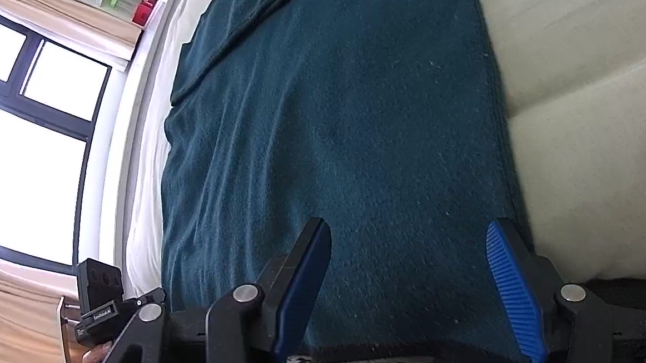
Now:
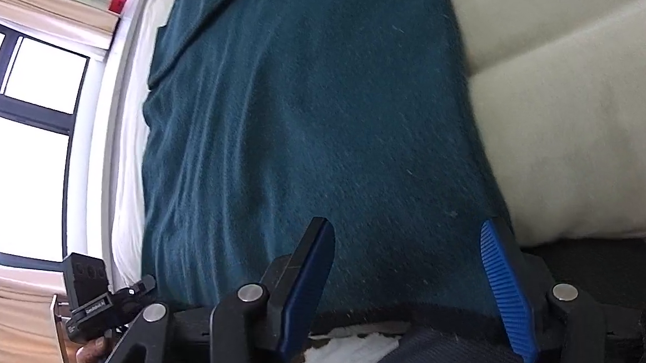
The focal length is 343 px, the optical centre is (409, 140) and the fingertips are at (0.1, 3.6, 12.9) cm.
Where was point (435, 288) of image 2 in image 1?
[464, 327]
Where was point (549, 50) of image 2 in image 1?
[589, 93]
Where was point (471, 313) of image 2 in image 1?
[498, 356]
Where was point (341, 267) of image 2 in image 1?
[369, 303]
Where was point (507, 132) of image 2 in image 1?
[548, 176]
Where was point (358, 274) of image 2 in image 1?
[386, 309]
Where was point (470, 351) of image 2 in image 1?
out of view
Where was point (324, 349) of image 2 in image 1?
out of view
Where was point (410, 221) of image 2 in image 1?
[445, 262]
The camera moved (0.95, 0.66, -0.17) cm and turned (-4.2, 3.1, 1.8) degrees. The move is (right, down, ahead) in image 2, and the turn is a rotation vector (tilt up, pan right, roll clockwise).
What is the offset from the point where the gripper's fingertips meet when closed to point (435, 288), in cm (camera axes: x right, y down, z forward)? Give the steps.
Same point in image 1: (464, 327)
Lens distortion: too large to triangulate
Estimated depth ≈ 15.3 cm
Right of the camera ≈ 1.2 cm
Down from the camera ≈ 7.1 cm
From the fingertips = (right, down, depth) − fingertips = (1.2, 7.1, 15.3) − (0.1, 3.6, 12.9) = (1.1, 3.5, 2.4) cm
If I closed now, would that point be between the fingertips? no
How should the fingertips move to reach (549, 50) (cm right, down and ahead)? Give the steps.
Same point in image 1: (589, 93)
Lens distortion: too large to triangulate
Estimated depth ≈ 14.2 cm
Right of the camera ≈ 6.3 cm
Down from the camera ≈ -4.1 cm
From the fingertips = (right, down, depth) − fingertips = (6.3, -4.1, 14.2) − (0.1, 3.6, 12.9) = (6.2, -7.7, 1.3) cm
If I closed now, would that point be between the fingertips? no
